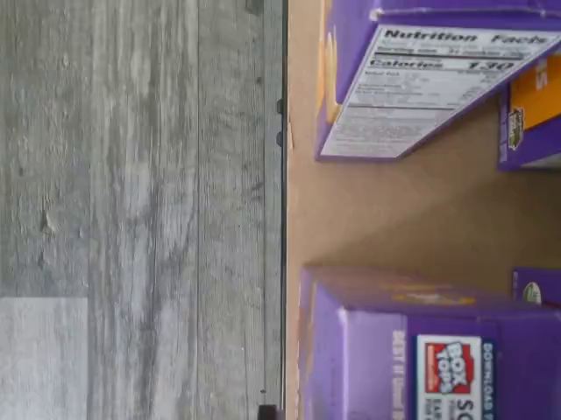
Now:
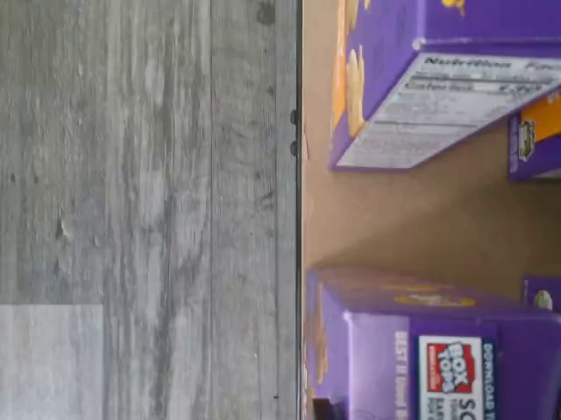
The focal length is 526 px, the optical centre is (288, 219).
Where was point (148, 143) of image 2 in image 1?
[134, 134]
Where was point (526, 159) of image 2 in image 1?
[515, 148]
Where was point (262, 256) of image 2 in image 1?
[249, 249]
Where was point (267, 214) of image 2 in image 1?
[255, 206]
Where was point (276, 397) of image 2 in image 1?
[263, 392]
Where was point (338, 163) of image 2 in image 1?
[322, 152]
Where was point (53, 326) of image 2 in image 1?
[37, 319]
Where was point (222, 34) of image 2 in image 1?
[209, 23]
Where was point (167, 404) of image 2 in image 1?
[153, 398]
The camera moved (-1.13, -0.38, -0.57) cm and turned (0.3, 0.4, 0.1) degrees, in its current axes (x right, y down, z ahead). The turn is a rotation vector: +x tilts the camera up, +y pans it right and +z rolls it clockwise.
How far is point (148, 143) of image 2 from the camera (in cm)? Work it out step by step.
Same point in image 1: (134, 134)
Lens distortion: small
With the camera's turn undone = (134, 134) rotated by (-0.3, -0.4, -0.1) degrees = (130, 137)
Disparity in x = 130 − 148 = -18 px
Pixels from centre = 130 − 288 = -158 px
Depth = (focal length × move right − pixels from centre × move ahead) ÷ disparity = (526 × (-1.13) − (-158) × (-0.57)) ÷ (-18) = (-594.38 − 90.06) ÷ (-18) = -684.44 ÷ (-18) = 38.0 cm
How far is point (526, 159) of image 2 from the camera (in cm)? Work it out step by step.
Same point in image 1: (515, 148)
Lens distortion: small
With the camera's turn undone = (515, 148) rotated by (-0.3, -0.4, -0.1) degrees = (510, 151)
Disparity in x = 510 − 526 = -16 px
Pixels from centre = 510 − 288 = 222 px
Depth = (focal length × move right − pixels from centre × move ahead) ÷ disparity = (526 × (-1.13) − 222 × (-0.57)) ÷ (-16) = (-594.38 − (-126.54)) ÷ (-16) = -467.84 ÷ (-16) = 29.2 cm
